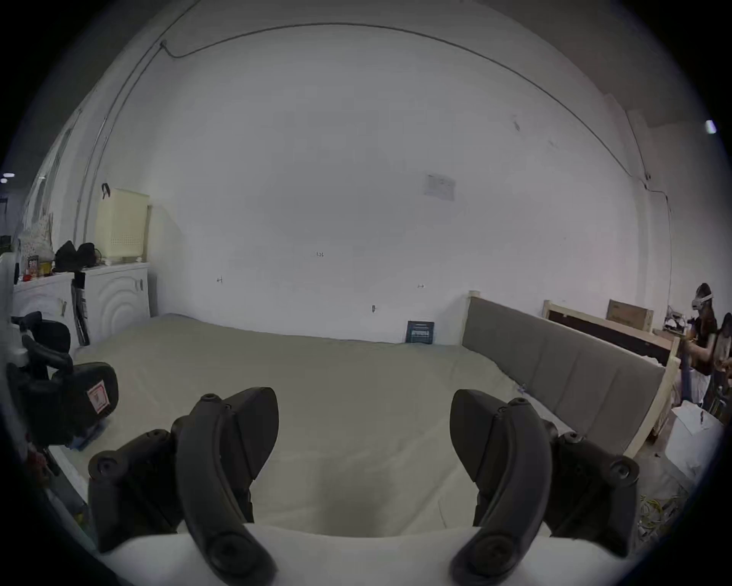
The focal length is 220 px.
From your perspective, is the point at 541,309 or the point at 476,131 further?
the point at 541,309

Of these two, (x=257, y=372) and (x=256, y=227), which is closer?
(x=257, y=372)

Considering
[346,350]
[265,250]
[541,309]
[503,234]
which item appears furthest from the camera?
[541,309]

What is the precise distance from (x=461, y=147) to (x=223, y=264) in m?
1.716

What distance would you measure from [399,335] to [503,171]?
138.1cm

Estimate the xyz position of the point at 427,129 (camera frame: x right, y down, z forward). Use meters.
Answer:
(0.398, -1.068, 1.114)

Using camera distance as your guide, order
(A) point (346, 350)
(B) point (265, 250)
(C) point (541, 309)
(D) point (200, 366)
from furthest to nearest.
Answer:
1. (C) point (541, 309)
2. (B) point (265, 250)
3. (A) point (346, 350)
4. (D) point (200, 366)

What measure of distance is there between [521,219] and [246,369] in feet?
6.147

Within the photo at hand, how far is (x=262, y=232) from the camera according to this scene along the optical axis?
3.735 ft

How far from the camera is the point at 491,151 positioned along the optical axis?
3.824ft

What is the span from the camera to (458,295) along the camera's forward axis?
1297mm

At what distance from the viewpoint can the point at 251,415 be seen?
0.244 ft

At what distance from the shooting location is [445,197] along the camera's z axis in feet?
3.939

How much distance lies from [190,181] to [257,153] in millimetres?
537

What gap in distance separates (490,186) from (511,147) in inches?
18.70

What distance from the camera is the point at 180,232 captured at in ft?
3.526

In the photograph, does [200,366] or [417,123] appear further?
[417,123]

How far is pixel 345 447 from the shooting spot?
437mm

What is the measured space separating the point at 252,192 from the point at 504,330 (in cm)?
155.0

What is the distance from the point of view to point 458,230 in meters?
1.238

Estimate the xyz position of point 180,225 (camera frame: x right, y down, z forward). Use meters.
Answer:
(-1.263, -0.463, 1.066)

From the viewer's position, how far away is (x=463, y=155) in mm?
1161

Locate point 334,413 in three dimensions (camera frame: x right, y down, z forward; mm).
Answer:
(-90, 347, 561)
